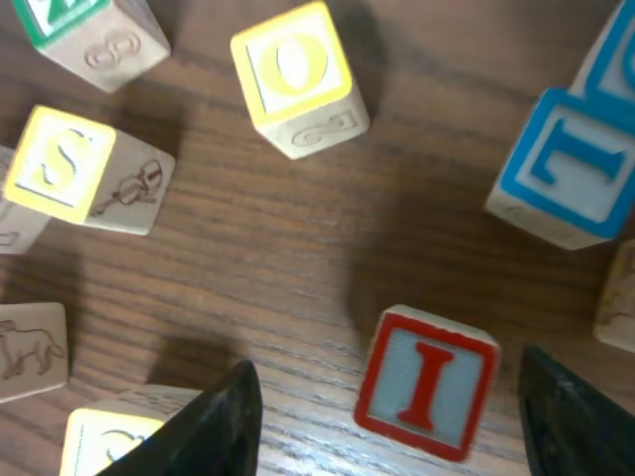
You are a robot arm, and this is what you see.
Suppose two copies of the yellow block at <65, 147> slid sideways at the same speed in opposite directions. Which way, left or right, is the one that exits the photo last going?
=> right
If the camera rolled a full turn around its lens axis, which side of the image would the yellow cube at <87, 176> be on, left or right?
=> left
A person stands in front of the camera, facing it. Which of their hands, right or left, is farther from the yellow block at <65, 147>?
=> left
